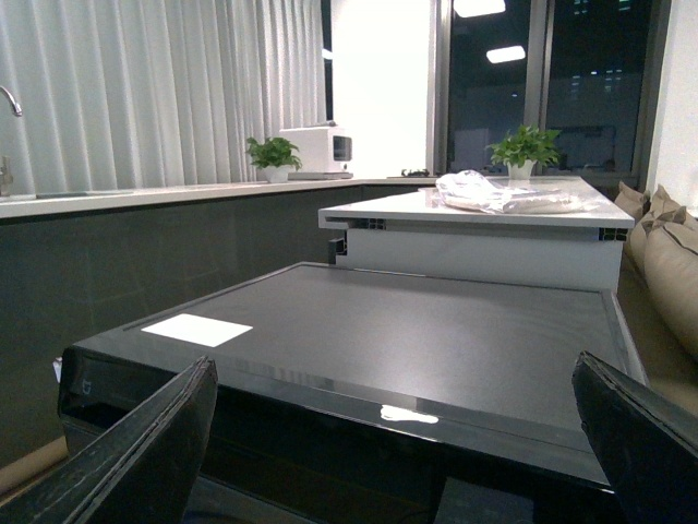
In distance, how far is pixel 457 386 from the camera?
1.284ft

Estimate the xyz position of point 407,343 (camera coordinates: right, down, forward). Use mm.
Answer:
(66, 87, 497)

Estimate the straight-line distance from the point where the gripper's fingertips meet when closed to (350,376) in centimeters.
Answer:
32.4

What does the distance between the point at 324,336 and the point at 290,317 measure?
8.8 centimetres

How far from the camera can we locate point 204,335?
0.518 metres

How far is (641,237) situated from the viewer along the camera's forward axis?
1.244 m

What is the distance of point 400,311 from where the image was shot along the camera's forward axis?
0.609 m

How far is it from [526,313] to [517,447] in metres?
0.329

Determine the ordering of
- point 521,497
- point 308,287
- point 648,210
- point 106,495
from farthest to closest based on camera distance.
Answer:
point 648,210 > point 308,287 > point 521,497 > point 106,495

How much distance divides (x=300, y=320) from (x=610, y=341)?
371 mm

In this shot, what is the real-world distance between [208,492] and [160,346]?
16.9cm

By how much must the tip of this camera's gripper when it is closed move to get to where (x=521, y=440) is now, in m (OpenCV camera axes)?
(0.111, 0.097, 0.197)

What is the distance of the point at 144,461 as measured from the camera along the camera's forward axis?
0.233ft

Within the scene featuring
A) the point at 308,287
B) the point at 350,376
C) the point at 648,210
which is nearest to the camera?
the point at 350,376

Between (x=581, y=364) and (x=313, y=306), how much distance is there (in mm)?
556

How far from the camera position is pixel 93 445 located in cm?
7.0

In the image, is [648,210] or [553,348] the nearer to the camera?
[553,348]

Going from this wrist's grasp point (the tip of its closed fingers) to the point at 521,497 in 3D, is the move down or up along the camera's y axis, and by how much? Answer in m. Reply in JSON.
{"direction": "down", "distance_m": 0.123}

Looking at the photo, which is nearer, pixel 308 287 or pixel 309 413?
pixel 309 413

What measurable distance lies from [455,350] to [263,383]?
0.212 metres

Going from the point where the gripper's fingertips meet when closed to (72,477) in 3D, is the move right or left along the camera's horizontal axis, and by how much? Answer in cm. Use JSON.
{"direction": "left", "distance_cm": 4.9}

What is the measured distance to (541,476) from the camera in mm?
266

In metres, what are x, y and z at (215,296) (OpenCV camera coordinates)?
(-0.209, 0.045, 0.677)

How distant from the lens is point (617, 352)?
1.515 feet

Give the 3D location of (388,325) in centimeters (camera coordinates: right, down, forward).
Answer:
(5.0, 7.5, 55.6)

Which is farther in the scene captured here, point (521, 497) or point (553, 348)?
point (553, 348)

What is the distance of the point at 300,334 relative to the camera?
0.525m
